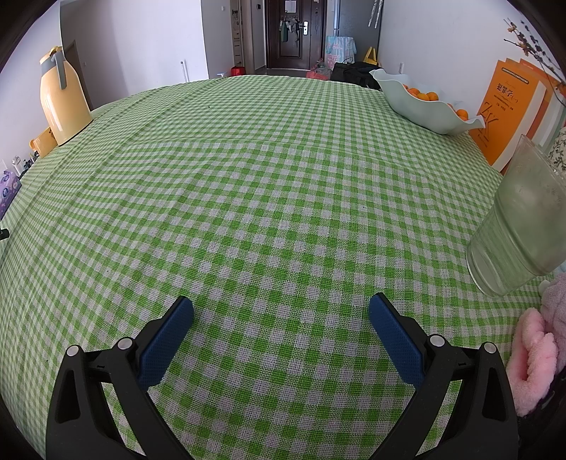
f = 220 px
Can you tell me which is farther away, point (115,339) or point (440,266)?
Point (440,266)

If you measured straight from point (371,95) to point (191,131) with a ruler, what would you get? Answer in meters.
Approximately 0.338m

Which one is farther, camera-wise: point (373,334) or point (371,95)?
Point (371,95)

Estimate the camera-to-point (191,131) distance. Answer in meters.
Approximately 0.231m

